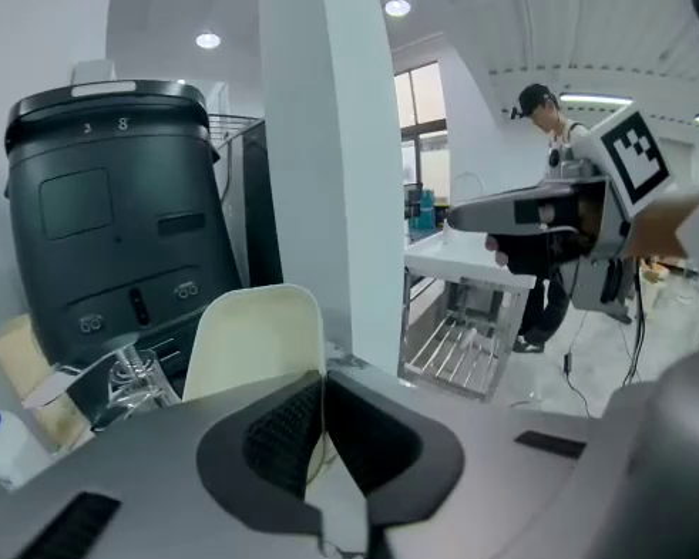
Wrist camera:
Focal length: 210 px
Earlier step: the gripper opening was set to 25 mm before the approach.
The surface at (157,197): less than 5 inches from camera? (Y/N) N
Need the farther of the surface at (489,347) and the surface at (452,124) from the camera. Probably the surface at (452,124).
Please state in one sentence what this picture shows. The picture shows a wide-angle view from a gripper holding a cream-coloured item in an indoor workspace, with a large dark machine on the left and a person in a cap on the right.
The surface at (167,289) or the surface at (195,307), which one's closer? Pretty sure it's the surface at (167,289).
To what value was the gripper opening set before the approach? 25 mm
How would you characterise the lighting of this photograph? The scene is brightly lit by ceiling lights and a window.
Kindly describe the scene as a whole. The view looks past a gripper with dark, textured fingers towards a cream-coloured object, with a tall dark machine and some clear items to the left. A pale pillar stands near the centre, and beyond it are a window and a white-topped table with a metal rack beneath. On the right, a person wearing a dark cap stands behind another grey device bearing a black-and-white square tag.
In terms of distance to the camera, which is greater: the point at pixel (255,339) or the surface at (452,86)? The surface at (452,86) is further.
